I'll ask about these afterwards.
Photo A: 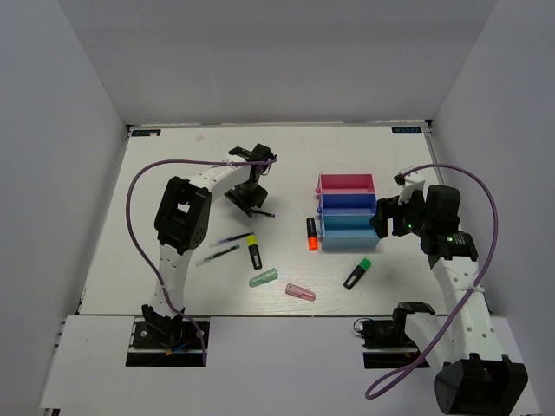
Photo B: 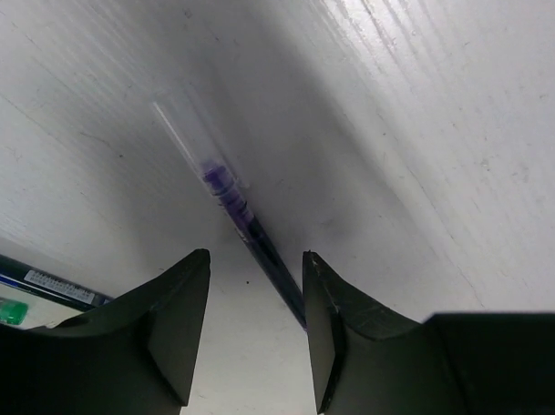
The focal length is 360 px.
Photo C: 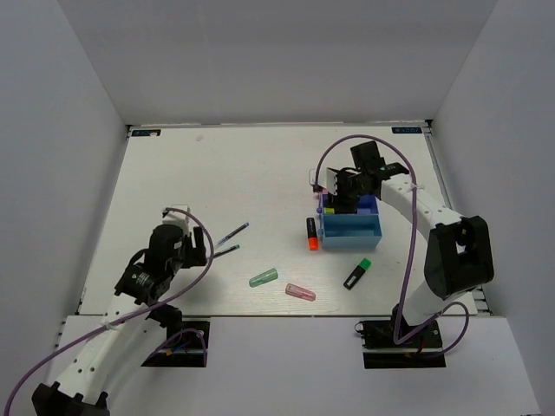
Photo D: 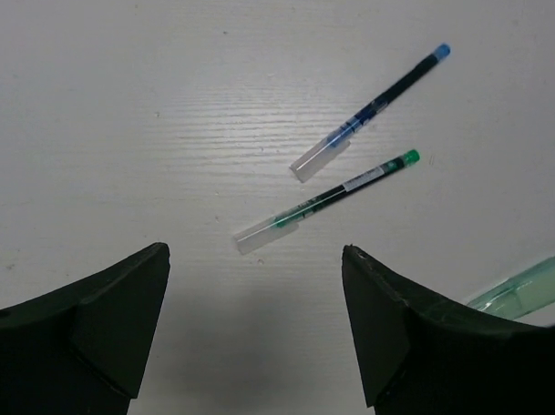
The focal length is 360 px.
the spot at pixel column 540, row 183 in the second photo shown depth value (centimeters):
14.3
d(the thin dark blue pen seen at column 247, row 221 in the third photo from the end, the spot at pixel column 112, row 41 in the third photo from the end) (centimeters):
7.8
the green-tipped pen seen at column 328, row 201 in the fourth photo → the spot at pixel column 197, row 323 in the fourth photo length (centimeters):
12.5
